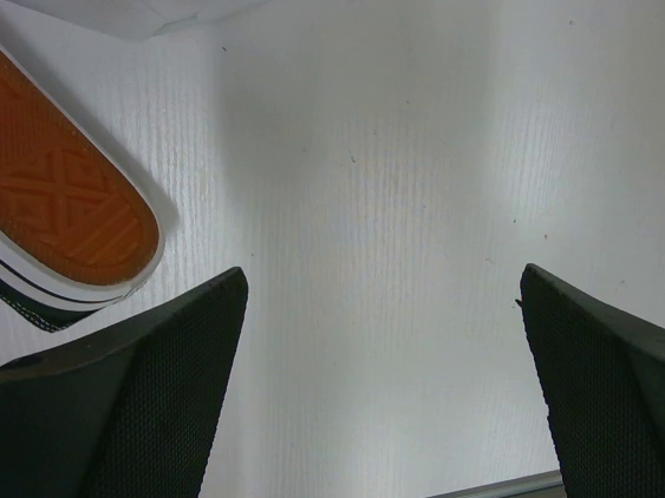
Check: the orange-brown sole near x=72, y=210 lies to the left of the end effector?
yep

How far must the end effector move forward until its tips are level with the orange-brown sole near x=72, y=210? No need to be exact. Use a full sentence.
The orange-brown sole near x=72, y=210 lies ahead of the gripper tips, along the gripper axis, by 4 centimetres.

